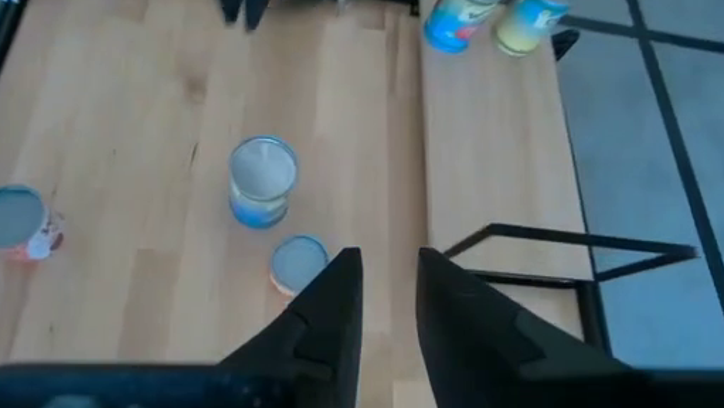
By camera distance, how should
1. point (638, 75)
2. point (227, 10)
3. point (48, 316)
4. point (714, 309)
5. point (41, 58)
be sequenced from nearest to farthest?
point (227, 10), point (48, 316), point (41, 58), point (714, 309), point (638, 75)

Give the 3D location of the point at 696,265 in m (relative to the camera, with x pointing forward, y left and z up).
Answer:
(1.771, -1.243, -0.228)

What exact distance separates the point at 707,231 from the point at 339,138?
1869mm

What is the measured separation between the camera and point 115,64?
54.6 cm

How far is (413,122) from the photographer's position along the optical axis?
623 mm

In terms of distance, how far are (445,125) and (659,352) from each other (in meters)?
1.484

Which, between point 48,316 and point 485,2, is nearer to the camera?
point 48,316

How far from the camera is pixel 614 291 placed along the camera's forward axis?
164.2 cm

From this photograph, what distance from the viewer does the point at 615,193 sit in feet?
5.898

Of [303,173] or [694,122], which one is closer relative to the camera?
[303,173]

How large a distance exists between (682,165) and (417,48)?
177.0cm

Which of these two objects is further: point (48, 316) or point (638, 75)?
point (638, 75)

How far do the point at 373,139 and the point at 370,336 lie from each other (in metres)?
0.246

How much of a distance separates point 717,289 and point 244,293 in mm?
1925

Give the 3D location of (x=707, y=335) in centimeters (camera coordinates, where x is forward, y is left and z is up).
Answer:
(167.2, -120.7, -45.7)

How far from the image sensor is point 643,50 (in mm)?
2151

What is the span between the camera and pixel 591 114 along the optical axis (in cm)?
192.1

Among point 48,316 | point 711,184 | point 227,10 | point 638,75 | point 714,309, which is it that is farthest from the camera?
point 638,75

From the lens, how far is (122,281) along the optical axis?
0.462 metres

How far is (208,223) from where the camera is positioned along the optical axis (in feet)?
1.661

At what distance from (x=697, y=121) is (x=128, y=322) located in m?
2.390

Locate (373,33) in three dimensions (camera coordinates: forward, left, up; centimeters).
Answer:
(66.2, -1.6, 24.9)

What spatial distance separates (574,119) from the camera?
1.883 metres
